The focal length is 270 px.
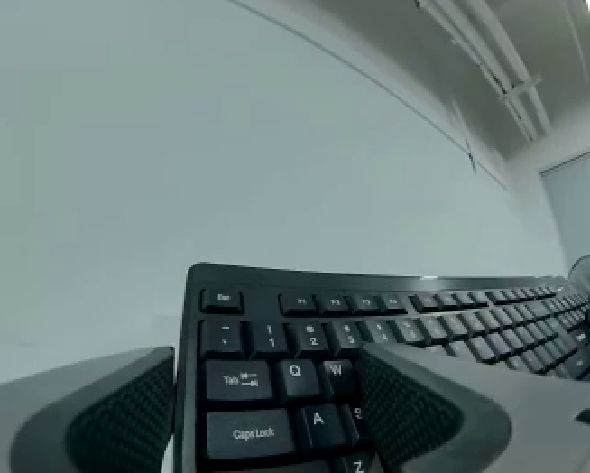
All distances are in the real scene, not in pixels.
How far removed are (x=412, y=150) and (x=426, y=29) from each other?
1.838 m

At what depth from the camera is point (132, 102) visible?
0.494m

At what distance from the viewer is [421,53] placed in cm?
197.4

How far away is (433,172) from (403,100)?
1.399 ft

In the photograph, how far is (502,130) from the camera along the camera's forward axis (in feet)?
9.005

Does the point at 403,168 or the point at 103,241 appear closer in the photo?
the point at 103,241

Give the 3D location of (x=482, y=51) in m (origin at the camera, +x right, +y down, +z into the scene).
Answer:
(1.414, -1.334, 1.531)

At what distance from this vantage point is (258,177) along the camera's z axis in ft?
2.105

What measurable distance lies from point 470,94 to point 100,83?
3.412 meters

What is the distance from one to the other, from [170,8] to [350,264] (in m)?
0.933

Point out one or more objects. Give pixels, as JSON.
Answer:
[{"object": "keyboard", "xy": [282, 457]}]

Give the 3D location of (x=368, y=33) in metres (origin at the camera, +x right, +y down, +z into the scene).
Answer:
(0.474, -1.245, 1.395)

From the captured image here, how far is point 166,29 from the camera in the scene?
1.911 feet

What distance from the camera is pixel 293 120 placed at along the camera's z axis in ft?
2.512

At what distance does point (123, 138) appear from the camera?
1.545ft

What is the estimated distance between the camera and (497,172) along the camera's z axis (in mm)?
2185

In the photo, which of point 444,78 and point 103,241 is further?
point 444,78

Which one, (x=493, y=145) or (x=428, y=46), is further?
(x=493, y=145)
